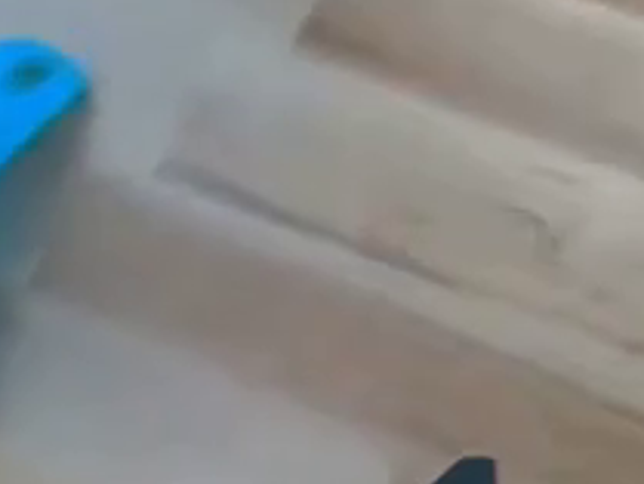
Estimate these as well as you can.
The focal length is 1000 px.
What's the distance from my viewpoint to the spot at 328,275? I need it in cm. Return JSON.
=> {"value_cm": 28.1}
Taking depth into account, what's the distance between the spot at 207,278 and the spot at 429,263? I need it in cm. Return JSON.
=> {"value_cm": 6.2}
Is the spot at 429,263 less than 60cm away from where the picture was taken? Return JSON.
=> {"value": true}
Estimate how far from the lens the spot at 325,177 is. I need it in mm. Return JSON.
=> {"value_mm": 287}
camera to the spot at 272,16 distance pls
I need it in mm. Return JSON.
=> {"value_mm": 301}
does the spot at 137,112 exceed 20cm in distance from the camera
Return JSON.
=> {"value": true}
